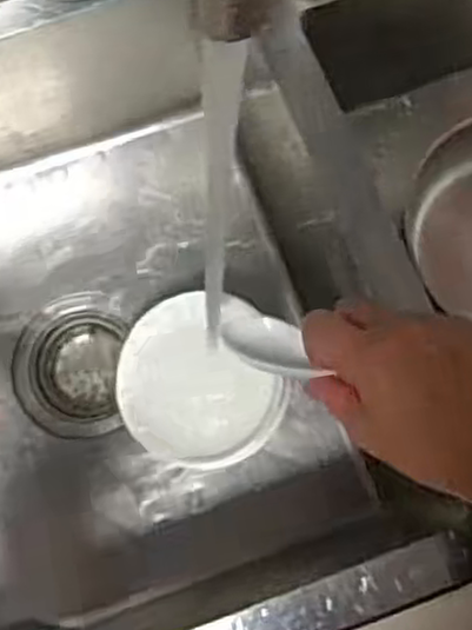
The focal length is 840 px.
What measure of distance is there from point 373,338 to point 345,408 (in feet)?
0.135

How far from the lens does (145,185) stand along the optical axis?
68.7cm

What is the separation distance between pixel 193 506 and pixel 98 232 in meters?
0.226

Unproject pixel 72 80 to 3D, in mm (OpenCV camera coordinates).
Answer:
(-132, -190, 655)

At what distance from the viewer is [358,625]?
0.445m

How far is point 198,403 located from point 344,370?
0.183 metres

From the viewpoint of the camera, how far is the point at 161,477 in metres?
0.637

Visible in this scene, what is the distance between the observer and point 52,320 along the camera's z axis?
66.1 cm

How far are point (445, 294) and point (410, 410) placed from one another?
0.287 m

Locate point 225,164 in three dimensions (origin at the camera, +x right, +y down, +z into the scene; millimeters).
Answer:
(-9, -126, 687)

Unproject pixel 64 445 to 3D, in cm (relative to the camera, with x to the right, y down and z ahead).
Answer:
(-13.2, 9.8, 65.3)

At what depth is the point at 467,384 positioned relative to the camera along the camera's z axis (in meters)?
0.400

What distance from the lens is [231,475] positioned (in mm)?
638

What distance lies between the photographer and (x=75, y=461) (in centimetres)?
65.1

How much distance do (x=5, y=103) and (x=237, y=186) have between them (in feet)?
0.646

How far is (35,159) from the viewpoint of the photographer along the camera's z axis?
69.1 cm

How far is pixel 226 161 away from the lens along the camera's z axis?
2.254 feet
